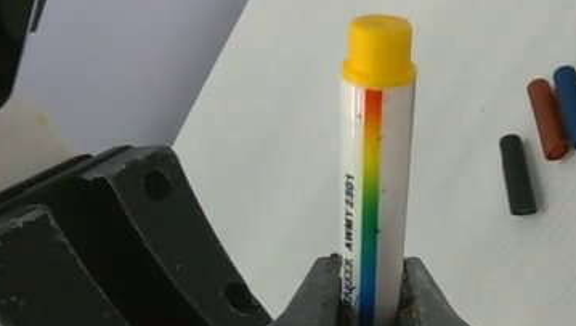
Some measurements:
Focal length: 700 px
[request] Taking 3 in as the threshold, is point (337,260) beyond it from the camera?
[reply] yes
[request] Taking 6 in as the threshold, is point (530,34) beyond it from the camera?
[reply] yes
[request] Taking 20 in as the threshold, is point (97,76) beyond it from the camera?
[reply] yes
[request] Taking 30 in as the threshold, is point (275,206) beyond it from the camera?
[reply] no
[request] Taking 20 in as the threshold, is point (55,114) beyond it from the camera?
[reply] yes
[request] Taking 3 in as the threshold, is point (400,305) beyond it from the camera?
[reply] yes
